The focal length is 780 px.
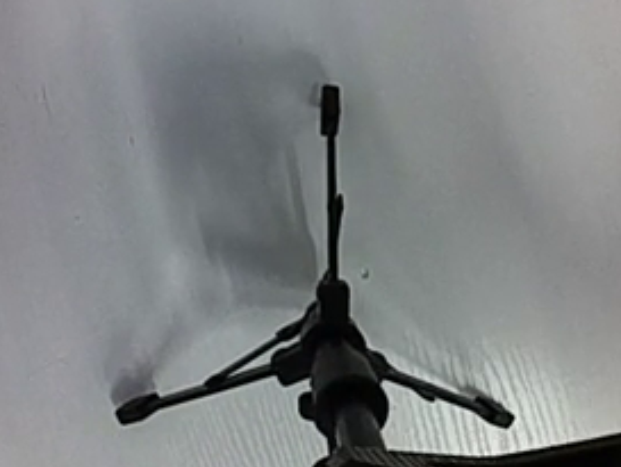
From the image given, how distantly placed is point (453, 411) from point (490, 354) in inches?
1.27

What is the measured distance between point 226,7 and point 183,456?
0.211 metres

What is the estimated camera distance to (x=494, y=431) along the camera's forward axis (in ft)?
1.184

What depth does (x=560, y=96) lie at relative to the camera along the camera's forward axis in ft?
1.173

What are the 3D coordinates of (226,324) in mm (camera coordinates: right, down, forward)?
(-39, 42, 354)

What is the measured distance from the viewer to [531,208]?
0.358 metres

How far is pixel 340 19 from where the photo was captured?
1.155 ft

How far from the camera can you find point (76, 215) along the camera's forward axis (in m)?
0.350

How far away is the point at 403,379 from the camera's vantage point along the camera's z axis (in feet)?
1.177

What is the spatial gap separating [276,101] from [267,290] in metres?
0.087

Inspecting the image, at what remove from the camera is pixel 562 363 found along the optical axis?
36.1 centimetres

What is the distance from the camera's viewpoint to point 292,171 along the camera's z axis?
353 millimetres

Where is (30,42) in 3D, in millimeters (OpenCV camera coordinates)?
(-134, -90, 346)

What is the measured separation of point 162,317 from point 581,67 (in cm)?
23.4

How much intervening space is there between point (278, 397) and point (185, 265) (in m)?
0.075

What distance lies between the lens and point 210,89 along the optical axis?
0.351m

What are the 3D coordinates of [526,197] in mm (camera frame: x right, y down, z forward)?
(103, -17, 358)

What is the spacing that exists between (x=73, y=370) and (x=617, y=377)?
0.265m
